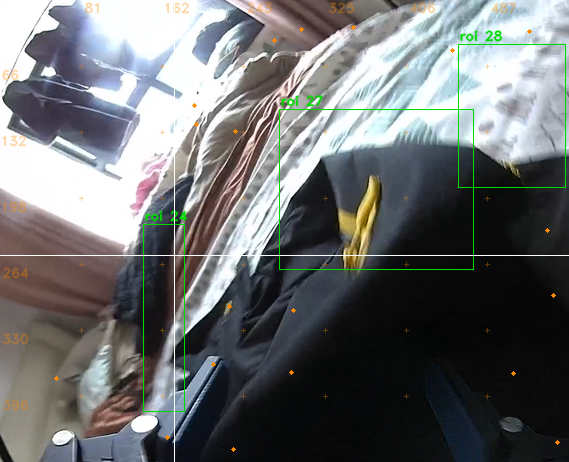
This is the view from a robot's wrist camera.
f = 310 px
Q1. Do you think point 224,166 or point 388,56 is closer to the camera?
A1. Point 388,56 is closest.

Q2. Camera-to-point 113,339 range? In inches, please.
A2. Around 42.6 inches.

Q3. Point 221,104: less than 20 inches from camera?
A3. no

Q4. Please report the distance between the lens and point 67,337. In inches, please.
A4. 57.5 inches or so.

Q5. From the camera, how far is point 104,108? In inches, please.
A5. 61.3 inches from the camera.

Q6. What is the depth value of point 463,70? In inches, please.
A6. Roughly 10.1 inches.

